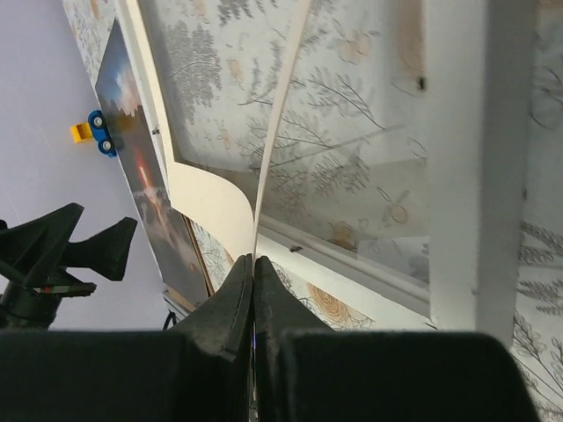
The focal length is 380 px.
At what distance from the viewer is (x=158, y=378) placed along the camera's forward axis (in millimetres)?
30

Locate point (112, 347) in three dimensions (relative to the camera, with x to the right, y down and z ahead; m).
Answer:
(-0.015, 0.012, 0.031)

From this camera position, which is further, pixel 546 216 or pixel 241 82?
pixel 241 82

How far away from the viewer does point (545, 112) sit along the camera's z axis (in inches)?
4.64

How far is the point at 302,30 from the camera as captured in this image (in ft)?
0.590

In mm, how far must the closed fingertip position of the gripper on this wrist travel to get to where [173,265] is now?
508

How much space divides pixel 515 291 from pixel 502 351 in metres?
0.130

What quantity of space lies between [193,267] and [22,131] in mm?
486

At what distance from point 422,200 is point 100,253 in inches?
15.35

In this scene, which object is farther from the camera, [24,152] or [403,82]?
[24,152]

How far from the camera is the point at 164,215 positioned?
561 millimetres

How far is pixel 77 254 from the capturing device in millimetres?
441

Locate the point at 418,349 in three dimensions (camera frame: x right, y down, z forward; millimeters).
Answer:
(11, 12, 33)

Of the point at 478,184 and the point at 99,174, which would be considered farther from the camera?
the point at 99,174

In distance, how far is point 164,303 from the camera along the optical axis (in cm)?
86.5

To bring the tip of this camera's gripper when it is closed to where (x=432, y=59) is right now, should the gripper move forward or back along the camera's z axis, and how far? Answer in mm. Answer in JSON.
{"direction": "back", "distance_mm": 35}

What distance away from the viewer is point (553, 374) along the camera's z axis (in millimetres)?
144

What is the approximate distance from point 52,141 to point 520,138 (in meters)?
0.821

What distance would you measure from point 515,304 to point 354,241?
8.4cm

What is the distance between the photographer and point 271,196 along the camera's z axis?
27.3cm

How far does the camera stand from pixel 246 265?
0.413 ft

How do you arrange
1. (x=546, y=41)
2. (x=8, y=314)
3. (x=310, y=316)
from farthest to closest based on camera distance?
1. (x=8, y=314)
2. (x=546, y=41)
3. (x=310, y=316)

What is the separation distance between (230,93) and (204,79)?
4.3cm

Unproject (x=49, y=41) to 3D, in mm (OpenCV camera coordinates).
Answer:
(-465, -340, 729)

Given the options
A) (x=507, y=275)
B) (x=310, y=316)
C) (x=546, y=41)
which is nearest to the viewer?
(x=310, y=316)

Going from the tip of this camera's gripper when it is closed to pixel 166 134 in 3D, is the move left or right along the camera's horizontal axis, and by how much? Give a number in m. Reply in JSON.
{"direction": "left", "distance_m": 0.102}

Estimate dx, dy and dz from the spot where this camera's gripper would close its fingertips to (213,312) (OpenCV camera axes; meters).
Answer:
(-0.005, 0.003, -0.062)
